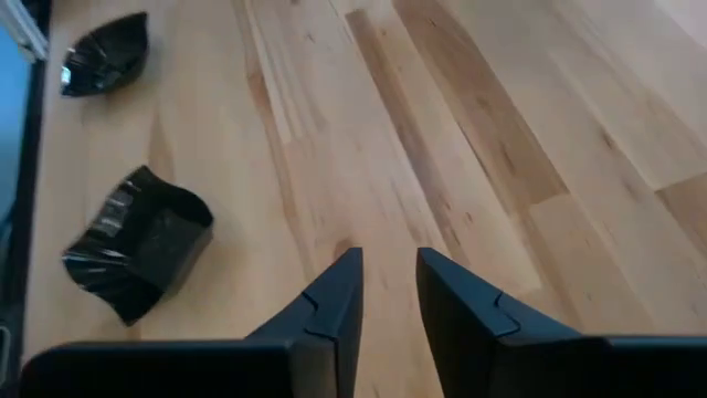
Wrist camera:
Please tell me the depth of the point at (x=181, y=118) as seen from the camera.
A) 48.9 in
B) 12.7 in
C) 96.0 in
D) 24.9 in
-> B)
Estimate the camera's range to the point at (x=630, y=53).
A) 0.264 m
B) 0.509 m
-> A)
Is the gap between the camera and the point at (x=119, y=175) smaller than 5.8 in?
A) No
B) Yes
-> A)
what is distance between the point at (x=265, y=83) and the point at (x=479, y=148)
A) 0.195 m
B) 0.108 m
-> A)
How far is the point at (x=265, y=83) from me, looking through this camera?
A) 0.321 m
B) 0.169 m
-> A)
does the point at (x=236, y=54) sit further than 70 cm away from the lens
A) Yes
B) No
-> B)
